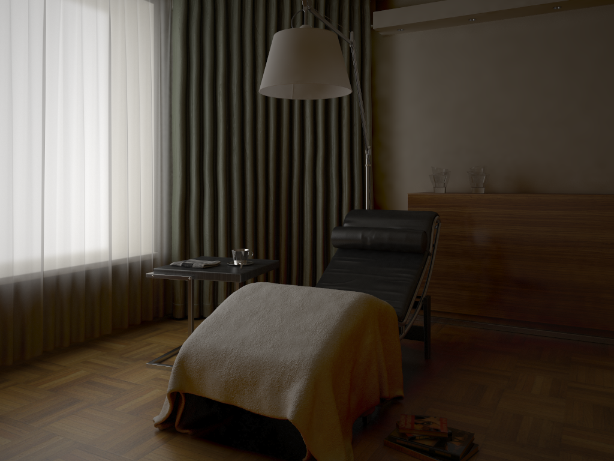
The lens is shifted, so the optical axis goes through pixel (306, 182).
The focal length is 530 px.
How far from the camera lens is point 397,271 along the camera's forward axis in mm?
2948

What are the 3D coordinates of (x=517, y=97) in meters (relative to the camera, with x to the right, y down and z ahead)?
(1.53, -0.62, 3.83)

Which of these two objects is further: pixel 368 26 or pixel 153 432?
pixel 368 26

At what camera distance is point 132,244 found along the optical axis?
349cm

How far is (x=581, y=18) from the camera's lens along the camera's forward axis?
11.9 feet

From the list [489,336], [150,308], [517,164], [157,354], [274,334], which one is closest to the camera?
[274,334]

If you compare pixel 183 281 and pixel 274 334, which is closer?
pixel 274 334

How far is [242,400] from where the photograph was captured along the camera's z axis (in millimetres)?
1857

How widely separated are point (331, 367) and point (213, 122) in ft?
7.87

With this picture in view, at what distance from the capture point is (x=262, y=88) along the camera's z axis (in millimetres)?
2465

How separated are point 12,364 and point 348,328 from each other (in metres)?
1.86

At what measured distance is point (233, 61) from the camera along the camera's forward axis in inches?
150

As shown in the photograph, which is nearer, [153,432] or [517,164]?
[153,432]

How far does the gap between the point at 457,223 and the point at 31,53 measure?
2.78m

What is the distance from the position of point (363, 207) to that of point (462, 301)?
40.9 inches

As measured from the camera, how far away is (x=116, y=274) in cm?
339

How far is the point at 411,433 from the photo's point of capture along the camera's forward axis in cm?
193

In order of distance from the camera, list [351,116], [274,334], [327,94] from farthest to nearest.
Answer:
[351,116]
[327,94]
[274,334]

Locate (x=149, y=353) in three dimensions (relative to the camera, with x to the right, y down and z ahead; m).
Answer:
(-0.90, 0.97, 3.01)

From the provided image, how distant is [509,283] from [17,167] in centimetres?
301

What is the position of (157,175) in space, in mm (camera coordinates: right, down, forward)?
(-1038, -50, 3688)

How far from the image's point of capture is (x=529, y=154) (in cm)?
380

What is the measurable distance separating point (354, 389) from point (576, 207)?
2.02m
